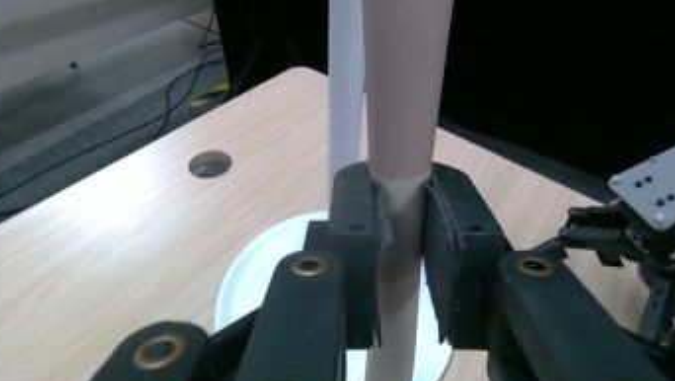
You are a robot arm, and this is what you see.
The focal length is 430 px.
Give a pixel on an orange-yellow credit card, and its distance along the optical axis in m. No orange-yellow credit card in view, so I can't say.
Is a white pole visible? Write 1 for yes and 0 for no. 1
